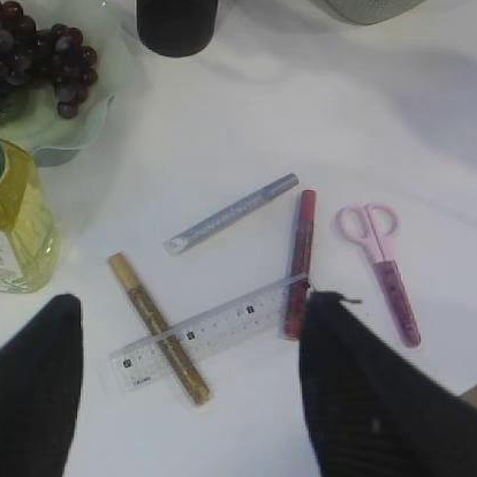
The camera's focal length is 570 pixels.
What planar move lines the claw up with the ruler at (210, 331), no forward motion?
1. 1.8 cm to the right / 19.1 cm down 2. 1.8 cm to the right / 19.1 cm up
1. 1.8 cm to the right / 19.1 cm down
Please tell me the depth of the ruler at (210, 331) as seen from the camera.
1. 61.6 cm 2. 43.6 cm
2. 43.6 cm
